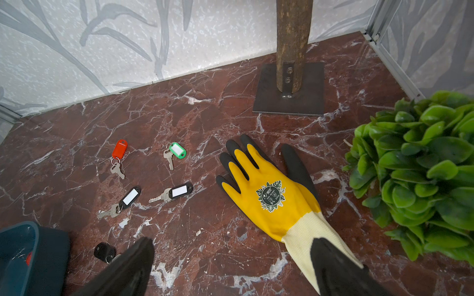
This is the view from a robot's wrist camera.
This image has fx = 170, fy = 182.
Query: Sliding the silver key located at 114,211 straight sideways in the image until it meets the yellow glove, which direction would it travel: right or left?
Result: Right.
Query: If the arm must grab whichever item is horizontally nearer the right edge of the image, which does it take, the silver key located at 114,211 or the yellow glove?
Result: The yellow glove.
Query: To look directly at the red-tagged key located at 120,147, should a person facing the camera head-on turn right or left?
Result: Right.
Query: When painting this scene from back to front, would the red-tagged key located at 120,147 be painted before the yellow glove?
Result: Yes.
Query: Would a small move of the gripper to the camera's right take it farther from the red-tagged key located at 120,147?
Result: Yes.
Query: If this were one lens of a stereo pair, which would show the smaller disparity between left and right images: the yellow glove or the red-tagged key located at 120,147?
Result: The red-tagged key.
